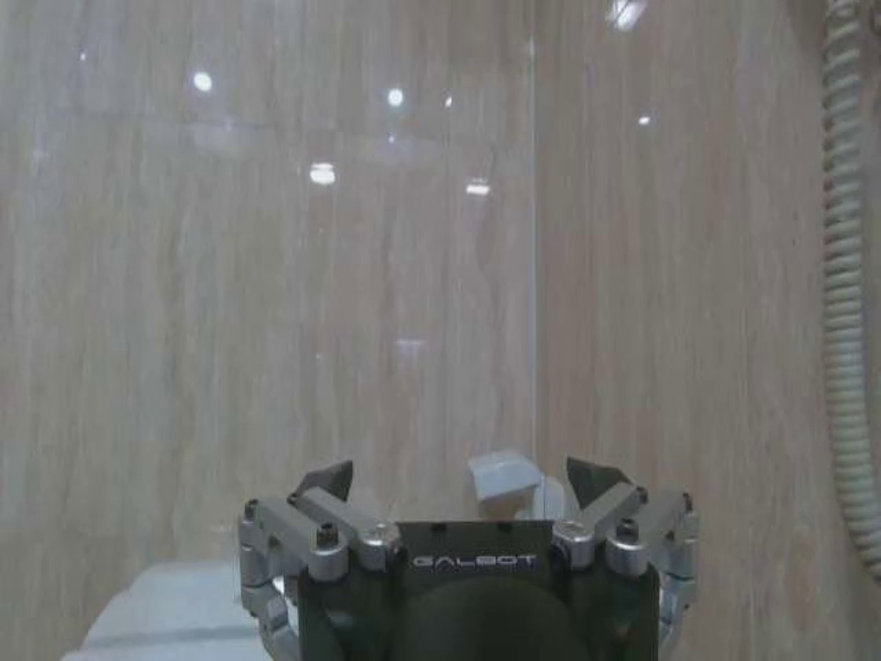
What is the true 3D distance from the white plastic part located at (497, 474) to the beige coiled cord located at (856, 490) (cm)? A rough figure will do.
approx. 54 cm
